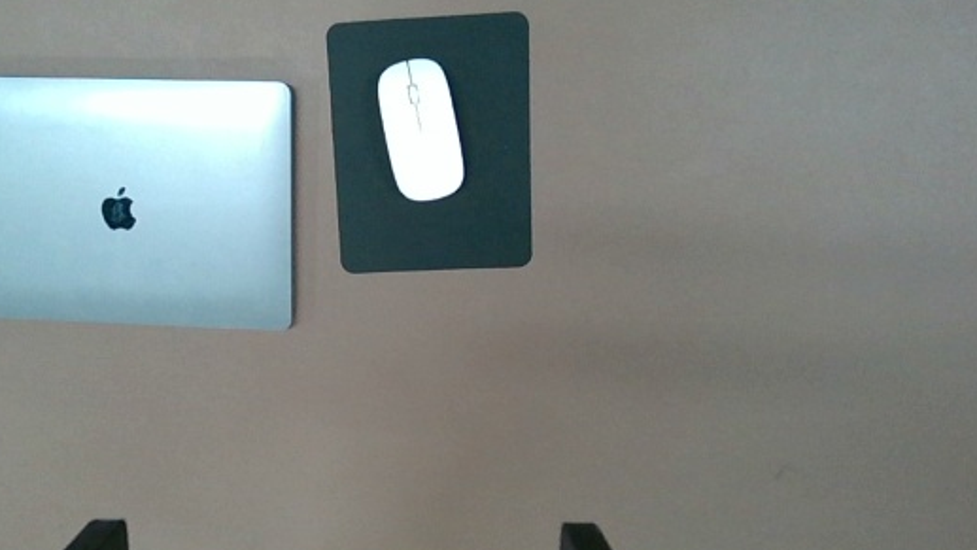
### Counting the silver laptop located at (116,201) and the mouse located at (414,91), how many lie further right in the image than the mouse located at (414,91): none or one?
None.

### From the camera's own point of view, is the silver laptop located at (116,201) toward its right or left?
Left.

### If the photo is revealed on screen with a downward wipe, which of the mouse located at (414,91) or the silver laptop located at (116,201) shows up first?
The mouse.

### Which would be easier to squeeze onto a nearly full shelf, the silver laptop located at (116,201) or the mouse located at (414,91)?
The mouse.

### Photographed from the same distance, which would take up more pixels in the image, the mouse located at (414,91) or the silver laptop located at (116,201)?
The silver laptop.

